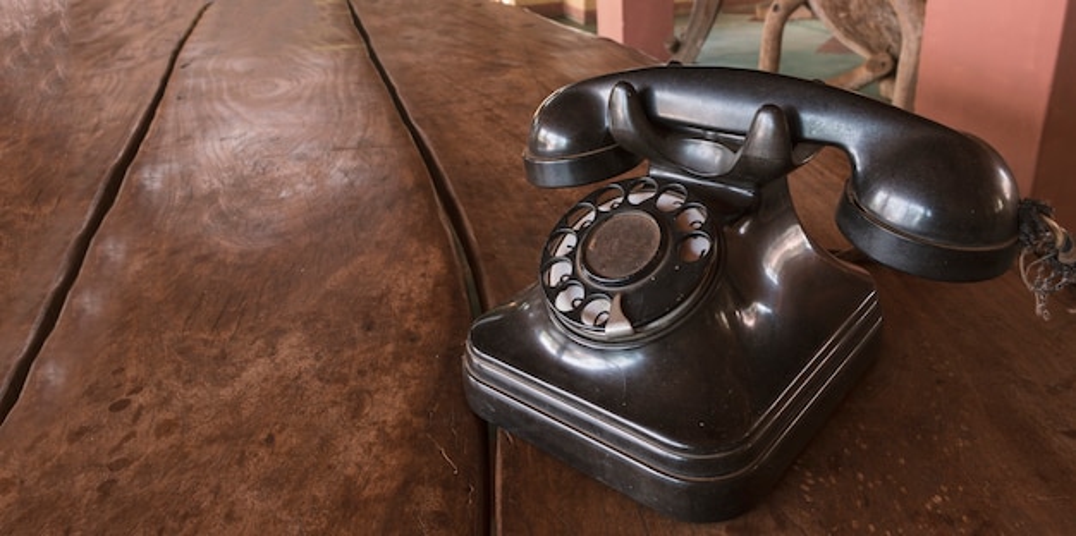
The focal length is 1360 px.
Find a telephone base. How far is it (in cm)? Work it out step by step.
Location: (667, 464)
Edge pixels: (482, 416), (822, 423)
Size in the image = √((822 - 482)² + (423 - 416)²) = 340 px
Real size ≈ 15.0 cm
Distance from the camera = focal length × real size / size in the image = 1360 × 15.0 / 340 = 60.0 cm
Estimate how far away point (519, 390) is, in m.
0.630
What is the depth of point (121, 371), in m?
0.718
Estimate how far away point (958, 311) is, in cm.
72.5
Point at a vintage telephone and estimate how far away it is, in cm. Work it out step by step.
Location: (717, 277)
Edge pixels: (490, 421), (944, 127)
Size in the image = √((944 - 490)² + (421 - 127)²) = 541 px
Real size ≈ 24.4 cm
Distance from the camera = focal length × real size / size in the image = 1360 × 24.4 / 541 = 61.3 cm
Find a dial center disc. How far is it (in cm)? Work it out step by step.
Location: (623, 244)
Edge pixels: (586, 267), (657, 224)
Size in the image = √((657 - 586)² + (267 - 224)²) = 83 px
Real size ≈ 3.8 cm
Distance from the camera = focal length × real size / size in the image = 1360 × 3.8 / 83 = 62.3 cm
